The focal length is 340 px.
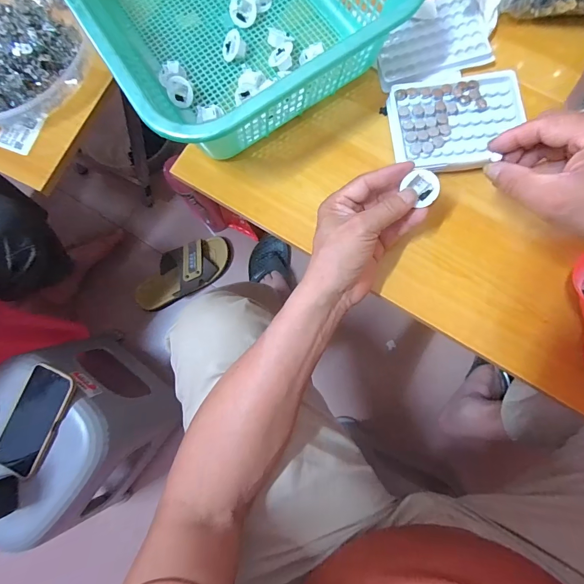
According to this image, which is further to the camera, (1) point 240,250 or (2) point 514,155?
(1) point 240,250

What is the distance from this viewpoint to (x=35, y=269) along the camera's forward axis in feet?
2.39

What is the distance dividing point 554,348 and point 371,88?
13.46 inches

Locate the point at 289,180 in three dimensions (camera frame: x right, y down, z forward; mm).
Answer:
(-3, -130, 387)

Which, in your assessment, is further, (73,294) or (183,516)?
(73,294)

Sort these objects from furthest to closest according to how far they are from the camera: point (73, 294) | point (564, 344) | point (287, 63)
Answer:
point (73, 294) → point (287, 63) → point (564, 344)

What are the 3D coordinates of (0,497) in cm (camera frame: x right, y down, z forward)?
(-45.0, 31.5, 52.9)

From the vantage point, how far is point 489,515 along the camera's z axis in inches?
16.24

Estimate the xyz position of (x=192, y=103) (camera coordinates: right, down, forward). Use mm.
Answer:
(-118, -225, 393)

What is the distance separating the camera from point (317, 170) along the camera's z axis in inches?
15.26

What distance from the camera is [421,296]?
35.5cm

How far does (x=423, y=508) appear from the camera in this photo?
41.7 cm

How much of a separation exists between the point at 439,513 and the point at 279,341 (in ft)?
0.98

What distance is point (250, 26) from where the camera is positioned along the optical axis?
1.318 feet

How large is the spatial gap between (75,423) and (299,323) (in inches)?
19.45

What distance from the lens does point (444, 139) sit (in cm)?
35.0

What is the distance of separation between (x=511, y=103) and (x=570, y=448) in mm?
447

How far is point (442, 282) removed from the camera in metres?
0.36

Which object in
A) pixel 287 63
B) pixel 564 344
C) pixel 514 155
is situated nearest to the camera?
pixel 514 155

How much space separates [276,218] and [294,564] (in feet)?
1.19

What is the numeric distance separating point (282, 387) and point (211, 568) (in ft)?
0.49

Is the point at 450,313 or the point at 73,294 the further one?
the point at 73,294

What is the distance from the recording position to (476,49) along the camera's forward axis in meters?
0.38
